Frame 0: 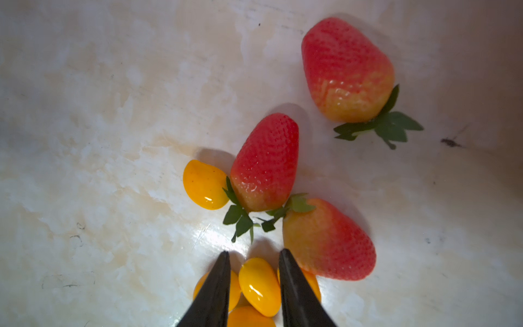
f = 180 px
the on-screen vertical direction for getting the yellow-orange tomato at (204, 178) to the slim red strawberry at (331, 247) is down
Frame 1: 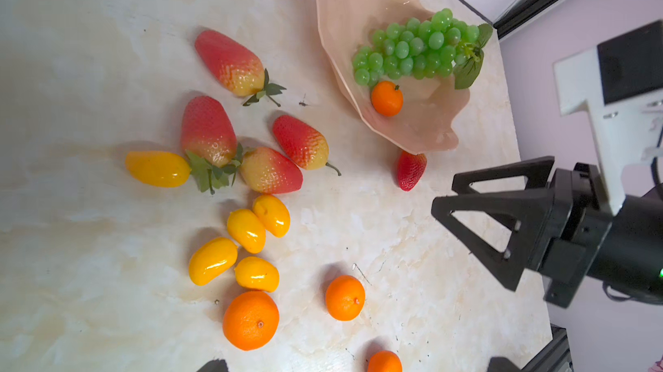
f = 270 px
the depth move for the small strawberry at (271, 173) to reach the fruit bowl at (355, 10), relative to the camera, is farther
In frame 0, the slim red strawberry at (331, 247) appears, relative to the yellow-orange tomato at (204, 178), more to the right.
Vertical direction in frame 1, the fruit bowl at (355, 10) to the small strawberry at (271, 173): down.
